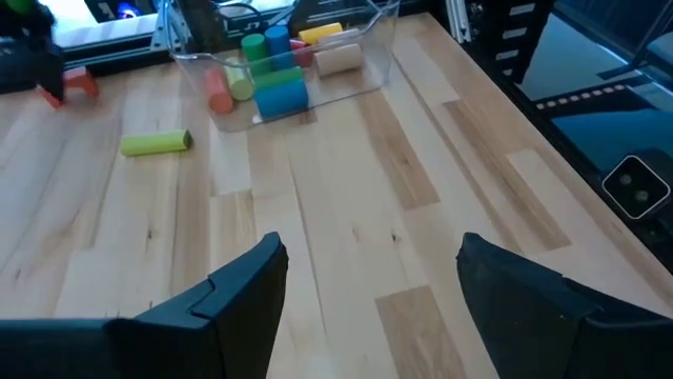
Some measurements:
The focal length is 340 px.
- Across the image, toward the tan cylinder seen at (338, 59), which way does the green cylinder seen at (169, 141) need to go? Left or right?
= right
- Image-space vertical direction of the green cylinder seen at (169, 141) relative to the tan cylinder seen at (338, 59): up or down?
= down
